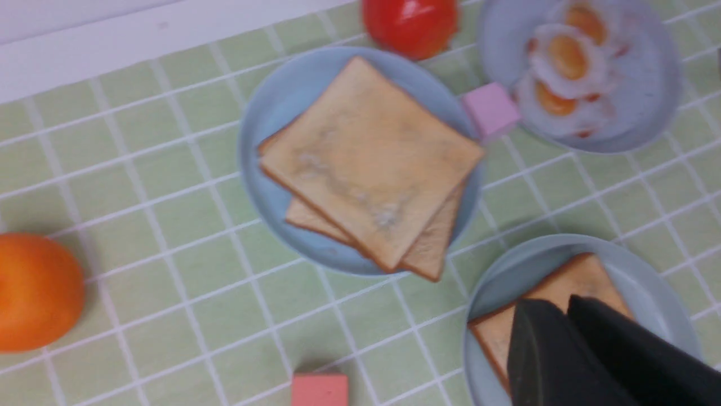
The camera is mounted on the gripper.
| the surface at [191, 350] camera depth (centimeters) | 35.5 |
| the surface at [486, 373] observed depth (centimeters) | 37.3 |
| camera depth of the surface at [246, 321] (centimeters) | 36.4 |
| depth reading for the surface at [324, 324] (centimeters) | 37.1 |
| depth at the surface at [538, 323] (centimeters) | 10.3 |
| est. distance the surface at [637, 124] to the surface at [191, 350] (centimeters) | 40.8 |
